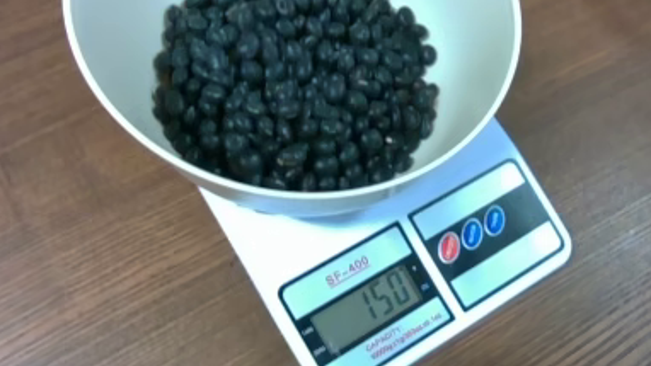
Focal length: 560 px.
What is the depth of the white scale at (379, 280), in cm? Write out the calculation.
Physical size ≈ 15.0 cm
Opposite edges: (266, 303), (519, 155)
Size in the image = √((519 - 266)² + (303 - 155)²) = 293 px
Distance from the camera = focal length × physical size / size in the image = 560 × 15.0 / 293 = 28.7 cm
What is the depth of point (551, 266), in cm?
28.5
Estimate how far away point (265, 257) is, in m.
0.256
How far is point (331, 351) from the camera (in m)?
0.254
